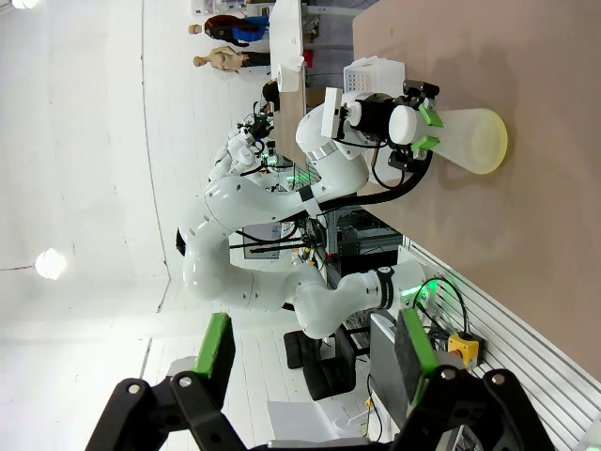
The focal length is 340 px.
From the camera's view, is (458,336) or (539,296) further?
(458,336)

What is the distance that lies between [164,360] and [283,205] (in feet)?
13.003

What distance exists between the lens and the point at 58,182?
14.088 ft

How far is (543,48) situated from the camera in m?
0.320

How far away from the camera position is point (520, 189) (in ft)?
1.375

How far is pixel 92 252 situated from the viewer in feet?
16.035

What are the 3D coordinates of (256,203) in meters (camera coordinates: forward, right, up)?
(0.689, -0.094, 0.056)

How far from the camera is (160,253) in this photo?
5154 millimetres

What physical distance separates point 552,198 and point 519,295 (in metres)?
0.159

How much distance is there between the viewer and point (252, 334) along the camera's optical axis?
4152mm

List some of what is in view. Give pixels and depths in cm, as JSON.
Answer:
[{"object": "flask", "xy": [474, 142], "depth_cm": 44.0}]

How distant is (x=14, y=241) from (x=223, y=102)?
14.471ft

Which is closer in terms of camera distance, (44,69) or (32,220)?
(44,69)

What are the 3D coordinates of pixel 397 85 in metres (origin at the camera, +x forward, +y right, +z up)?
(0.685, 0.211, 0.323)

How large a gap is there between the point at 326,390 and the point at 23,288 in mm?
5901

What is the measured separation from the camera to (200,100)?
170.22 inches

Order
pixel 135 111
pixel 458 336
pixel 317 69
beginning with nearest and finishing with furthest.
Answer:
pixel 458 336 → pixel 317 69 → pixel 135 111

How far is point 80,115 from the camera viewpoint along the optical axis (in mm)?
3991
